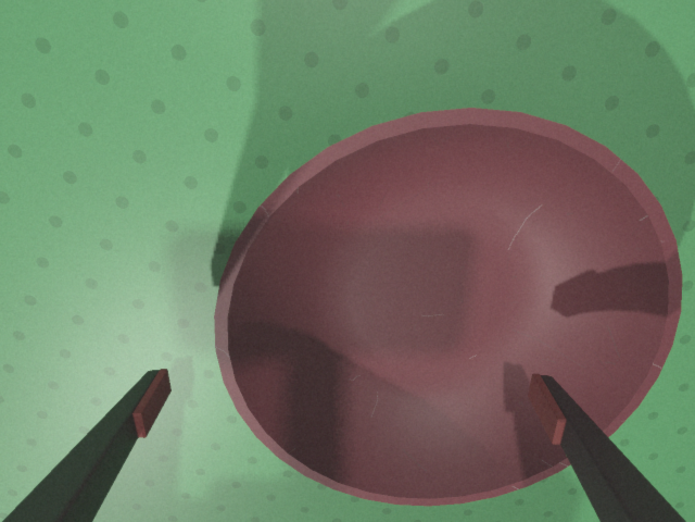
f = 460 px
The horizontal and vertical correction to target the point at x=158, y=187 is 5cm left and 4cm up.
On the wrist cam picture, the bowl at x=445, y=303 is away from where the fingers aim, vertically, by 1cm up.
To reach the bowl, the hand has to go right.
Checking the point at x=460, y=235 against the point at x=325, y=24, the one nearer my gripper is the point at x=460, y=235.
